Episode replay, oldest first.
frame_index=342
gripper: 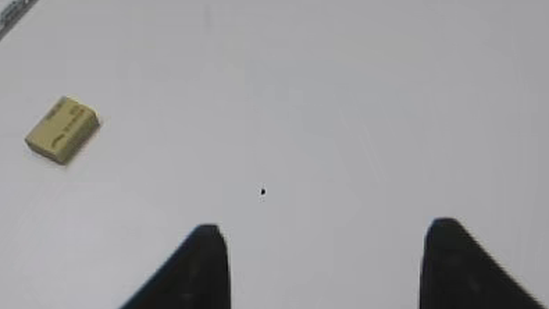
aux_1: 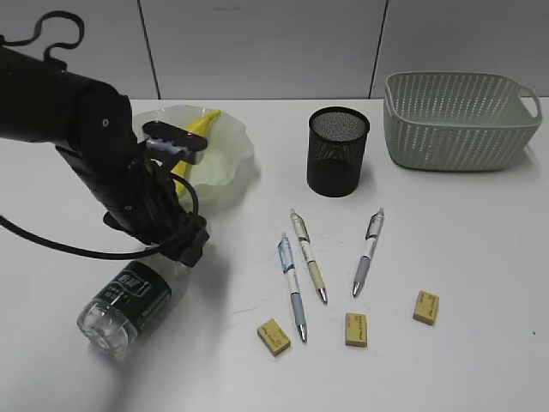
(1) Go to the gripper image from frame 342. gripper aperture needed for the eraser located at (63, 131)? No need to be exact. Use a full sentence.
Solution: Measured across, the eraser located at (63, 131) comes to 3 cm.
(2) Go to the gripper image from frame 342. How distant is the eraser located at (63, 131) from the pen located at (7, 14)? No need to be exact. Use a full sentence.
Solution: The distance from the pen located at (7, 14) to the eraser located at (63, 131) is 9 cm.
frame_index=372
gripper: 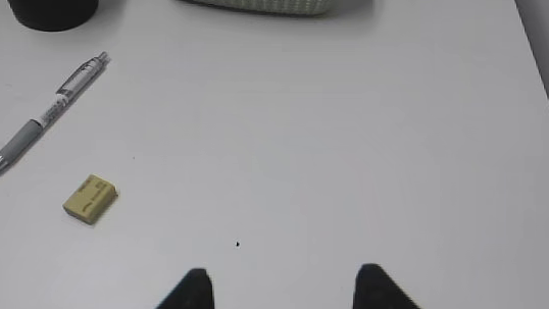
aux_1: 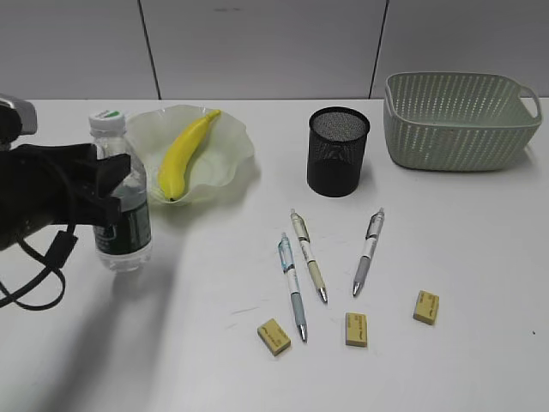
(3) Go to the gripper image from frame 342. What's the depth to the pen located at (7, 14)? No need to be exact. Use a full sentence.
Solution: The pen located at (7, 14) is at a depth of 39 cm.
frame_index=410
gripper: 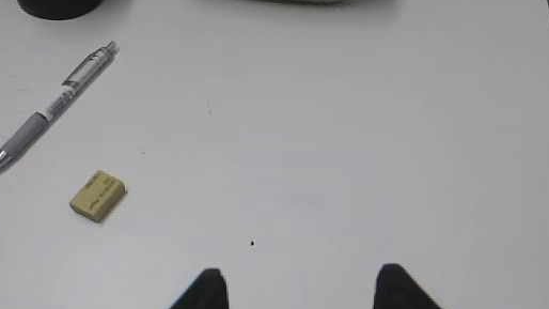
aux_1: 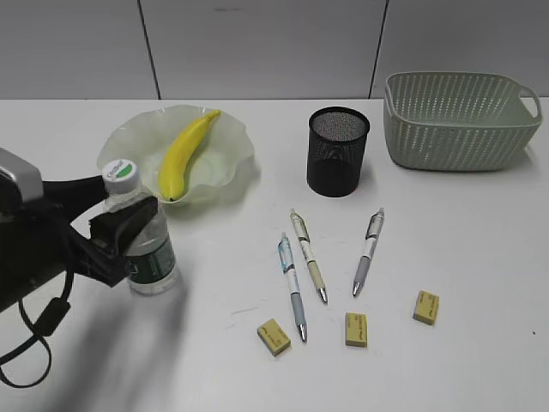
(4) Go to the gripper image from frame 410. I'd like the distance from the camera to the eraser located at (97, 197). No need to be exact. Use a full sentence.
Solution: The depth of the eraser located at (97, 197) is 35 cm.
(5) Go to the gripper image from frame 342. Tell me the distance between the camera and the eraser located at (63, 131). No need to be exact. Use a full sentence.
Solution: The estimated depth of the eraser located at (63, 131) from the camera is 35 cm.
